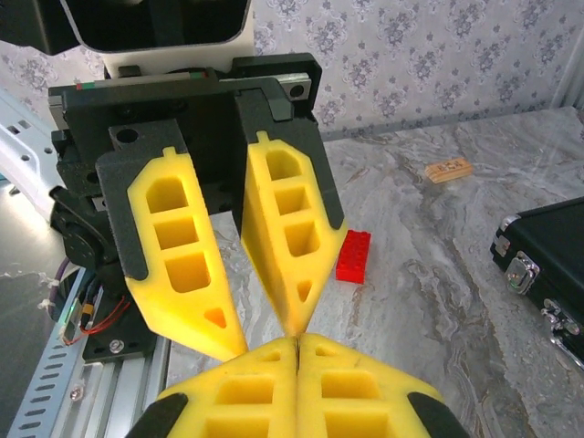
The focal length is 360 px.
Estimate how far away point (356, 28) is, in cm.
56.5
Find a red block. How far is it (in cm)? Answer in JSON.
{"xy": [351, 256], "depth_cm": 40.2}
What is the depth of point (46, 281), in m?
0.441
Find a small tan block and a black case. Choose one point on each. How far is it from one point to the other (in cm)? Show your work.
Small tan block: at (447, 169), depth ≈ 51.9 cm
Black case: at (547, 265), depth ≈ 32.0 cm
Gap across the image ≈ 11.5 cm
Depth gap = 51.9 - 32.0 = 19.9 cm
Distance = √(gap across the image² + depth gap²) = √(11.5² + 19.9²) = 23.0 cm
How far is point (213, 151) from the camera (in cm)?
13.8
